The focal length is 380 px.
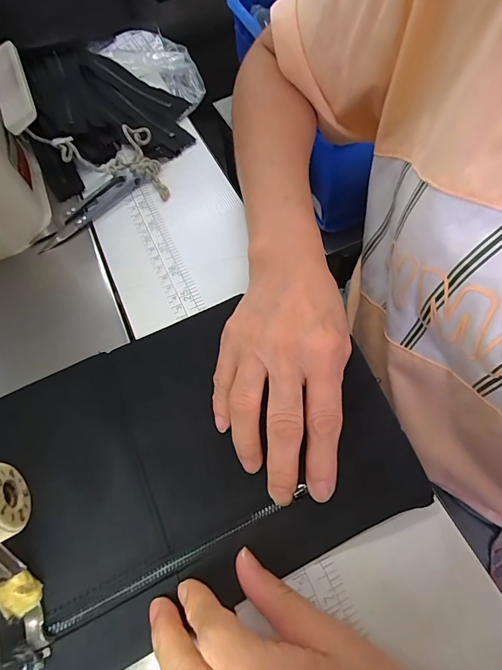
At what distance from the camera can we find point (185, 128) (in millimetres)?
359

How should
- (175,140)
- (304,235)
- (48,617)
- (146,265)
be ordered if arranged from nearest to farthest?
1. (48,617)
2. (304,235)
3. (146,265)
4. (175,140)

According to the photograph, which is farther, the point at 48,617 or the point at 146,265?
the point at 146,265

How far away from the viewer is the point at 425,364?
0.265 metres

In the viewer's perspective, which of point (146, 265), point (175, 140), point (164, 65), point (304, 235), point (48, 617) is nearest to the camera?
point (48, 617)

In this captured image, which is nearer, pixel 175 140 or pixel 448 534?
pixel 448 534

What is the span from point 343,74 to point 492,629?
1.089 ft

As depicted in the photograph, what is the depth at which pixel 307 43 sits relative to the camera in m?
0.263

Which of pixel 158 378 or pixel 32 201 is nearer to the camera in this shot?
pixel 158 378

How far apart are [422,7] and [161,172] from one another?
0.220 meters

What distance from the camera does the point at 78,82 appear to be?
1.294 feet

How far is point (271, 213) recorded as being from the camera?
25.3 centimetres

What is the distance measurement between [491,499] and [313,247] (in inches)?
9.42

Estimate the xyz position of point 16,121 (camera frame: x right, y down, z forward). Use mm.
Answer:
(-167, -152, 270)

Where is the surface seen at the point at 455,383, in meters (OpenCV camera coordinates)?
(0.134, 0.031, 0.249)

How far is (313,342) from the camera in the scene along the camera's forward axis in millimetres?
193

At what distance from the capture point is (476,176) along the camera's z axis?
19.0 cm

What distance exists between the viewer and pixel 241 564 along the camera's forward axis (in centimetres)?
18.9

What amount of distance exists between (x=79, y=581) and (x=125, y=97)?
0.411 metres

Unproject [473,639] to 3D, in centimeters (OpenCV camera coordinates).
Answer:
(10.3, 14.0, 17.8)

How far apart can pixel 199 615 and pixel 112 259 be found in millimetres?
234

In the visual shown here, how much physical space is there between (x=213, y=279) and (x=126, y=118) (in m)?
0.209

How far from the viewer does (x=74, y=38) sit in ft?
1.343
